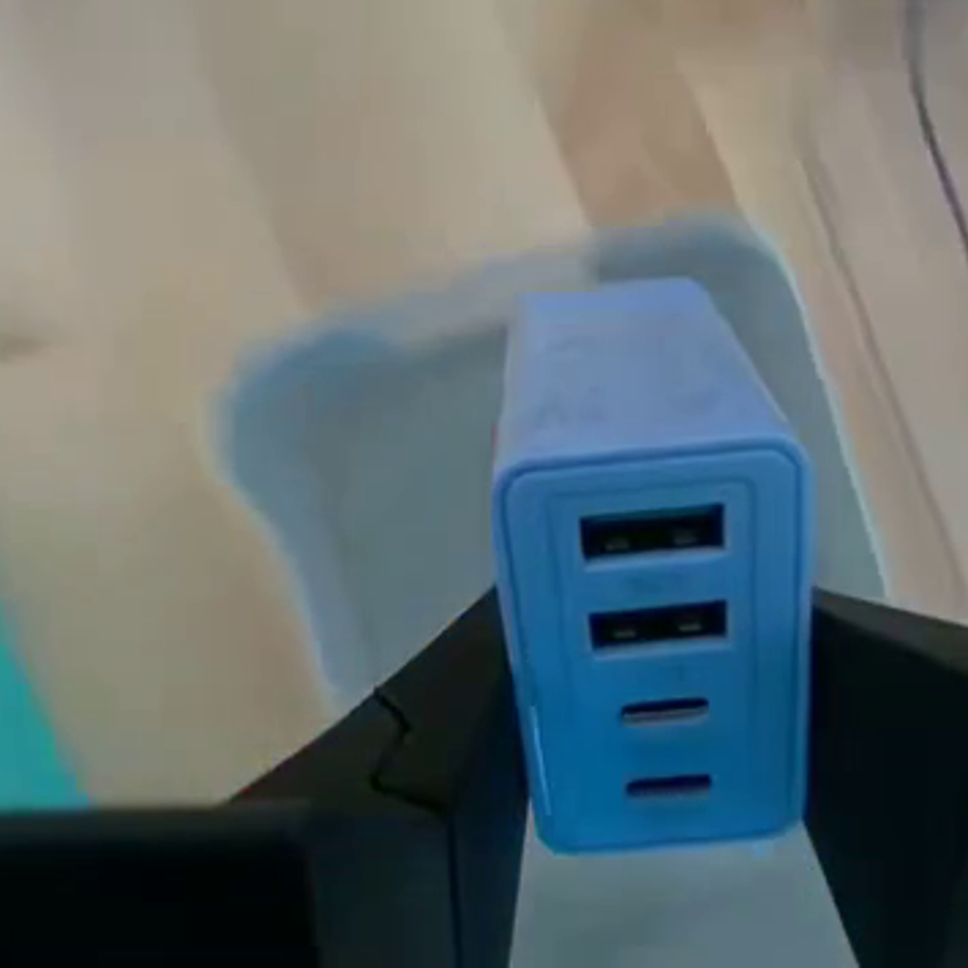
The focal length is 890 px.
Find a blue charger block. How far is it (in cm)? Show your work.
Position in the image: (647, 546)
Opposite edges: (496, 569), (809, 558)
Apparent span = √((809 - 496)² + (569 - 558)²) = 313 px
Real span ≈ 2.7 cm
Distance from the camera = focal length × real span / apparent span = 890 × 2.7 / 313 = 7.7 cm
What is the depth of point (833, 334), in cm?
28.5
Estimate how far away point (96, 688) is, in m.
0.268
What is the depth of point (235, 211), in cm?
27.3
